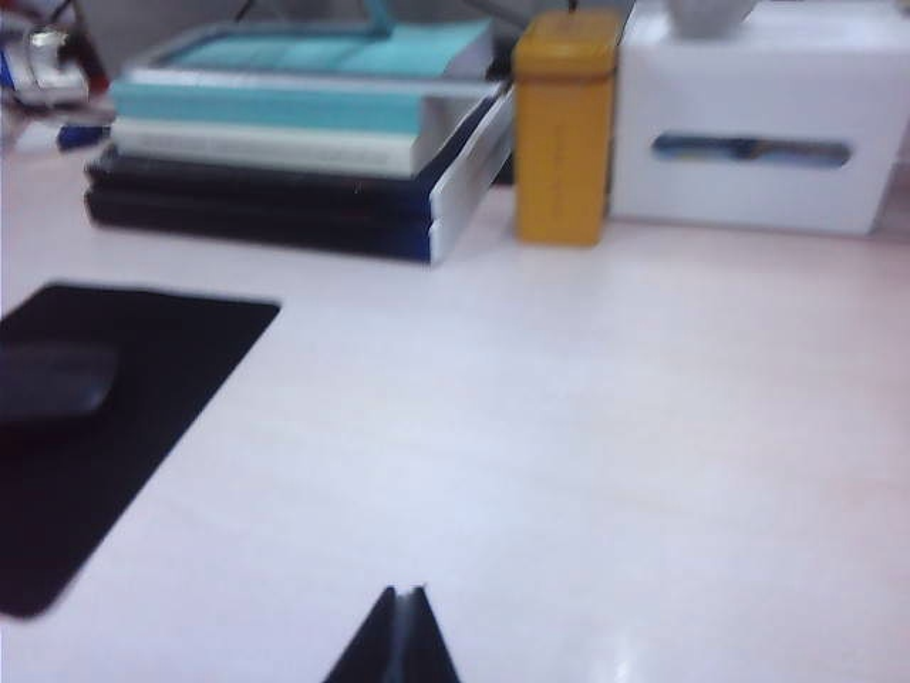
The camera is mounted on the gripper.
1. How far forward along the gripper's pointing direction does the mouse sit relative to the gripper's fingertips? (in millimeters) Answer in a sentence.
The fingertips would draw even with the mouse after a forward move of 202 millimetres.
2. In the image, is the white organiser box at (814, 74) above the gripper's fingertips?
Yes.
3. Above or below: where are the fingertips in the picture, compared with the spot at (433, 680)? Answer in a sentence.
The fingertips appear above the spot at (433, 680) in the picture.
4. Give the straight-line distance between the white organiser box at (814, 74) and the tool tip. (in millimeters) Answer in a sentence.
From the end effector fingertips to the white organiser box it is 407 millimetres.
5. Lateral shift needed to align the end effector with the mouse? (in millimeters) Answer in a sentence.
Compared with the fingertips, the mouse sits off to the side by 203 millimetres left.
